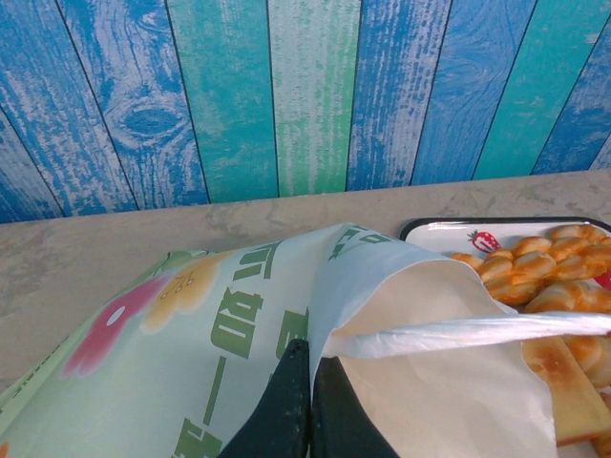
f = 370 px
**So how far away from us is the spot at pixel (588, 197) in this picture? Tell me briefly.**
Relative to the camera, the spot at pixel (588, 197) sits at a depth of 49.9 cm.

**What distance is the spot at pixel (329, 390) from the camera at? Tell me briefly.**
The camera sees the spot at pixel (329, 390) at a depth of 6.7 cm.

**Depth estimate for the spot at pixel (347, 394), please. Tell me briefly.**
The spot at pixel (347, 394) is at a depth of 6.6 cm.

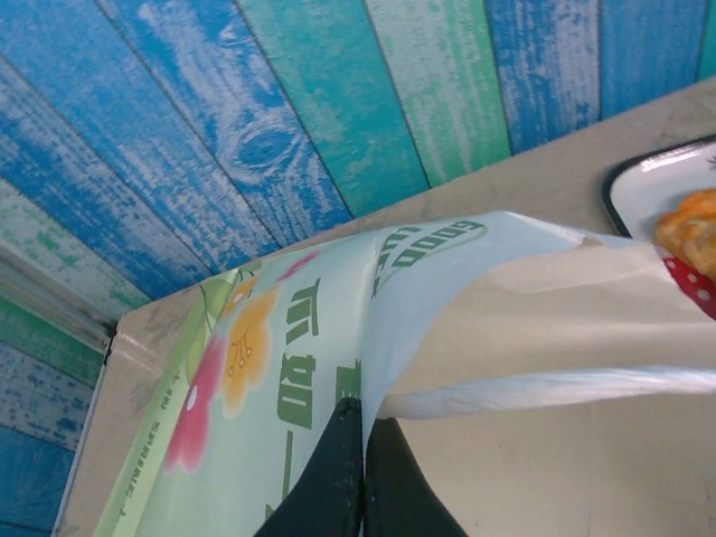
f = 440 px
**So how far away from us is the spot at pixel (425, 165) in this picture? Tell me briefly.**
Relative to the camera, the spot at pixel (425, 165) sits at a depth of 47.3 cm.

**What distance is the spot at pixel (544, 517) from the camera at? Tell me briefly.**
The camera sees the spot at pixel (544, 517) at a depth of 24.6 cm.

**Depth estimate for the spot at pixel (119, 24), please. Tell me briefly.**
The spot at pixel (119, 24) is at a depth of 34.6 cm.

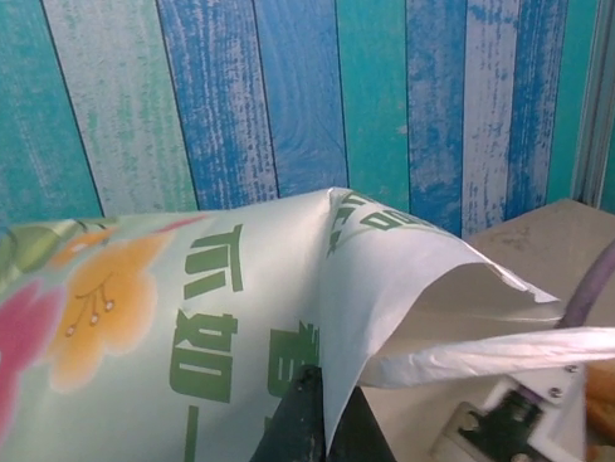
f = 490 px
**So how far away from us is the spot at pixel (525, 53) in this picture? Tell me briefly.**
Relative to the camera, the spot at pixel (525, 53) sits at a depth of 67.8 cm.

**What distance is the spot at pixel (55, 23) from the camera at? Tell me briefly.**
The camera sees the spot at pixel (55, 23) at a depth of 42.1 cm.

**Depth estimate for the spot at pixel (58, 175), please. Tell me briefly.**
The spot at pixel (58, 175) is at a depth of 46.3 cm.

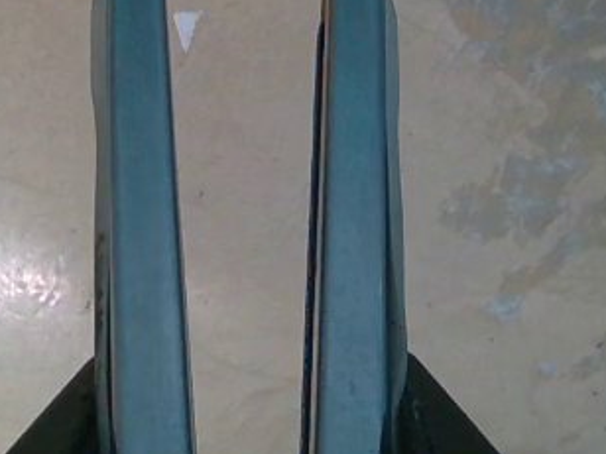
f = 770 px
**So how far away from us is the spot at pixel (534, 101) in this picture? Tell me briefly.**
Relative to the camera, the spot at pixel (534, 101) sits at a depth of 32.2 cm.

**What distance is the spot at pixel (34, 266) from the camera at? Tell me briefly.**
The camera sees the spot at pixel (34, 266) at a depth of 26.6 cm.

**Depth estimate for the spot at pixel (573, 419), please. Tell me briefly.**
The spot at pixel (573, 419) is at a depth of 40.7 cm.

